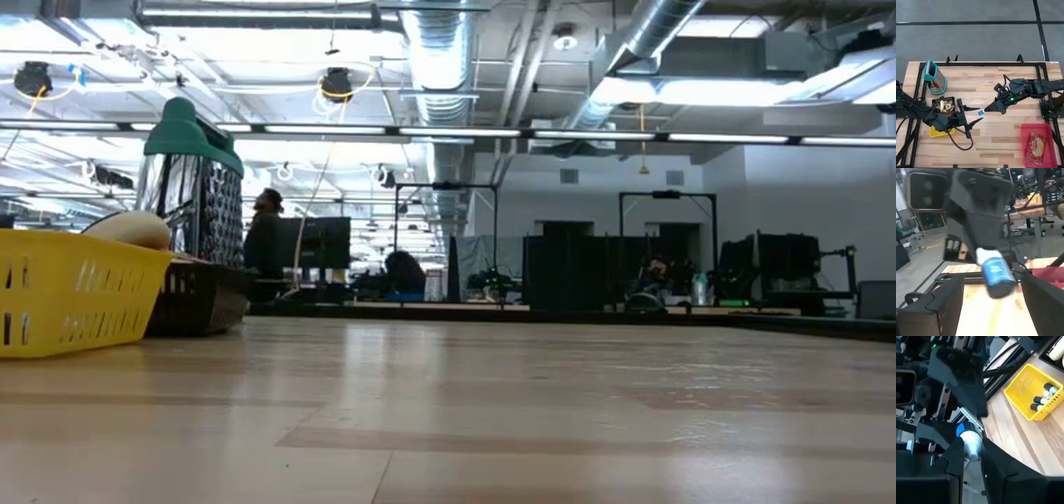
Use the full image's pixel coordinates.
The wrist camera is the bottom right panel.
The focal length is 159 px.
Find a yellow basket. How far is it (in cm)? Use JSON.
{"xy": [1035, 392], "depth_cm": 47.6}
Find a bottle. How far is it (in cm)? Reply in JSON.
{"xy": [970, 444], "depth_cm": 10.2}
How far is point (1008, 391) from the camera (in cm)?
51.2
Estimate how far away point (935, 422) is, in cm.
18.6
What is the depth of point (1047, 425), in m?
0.421
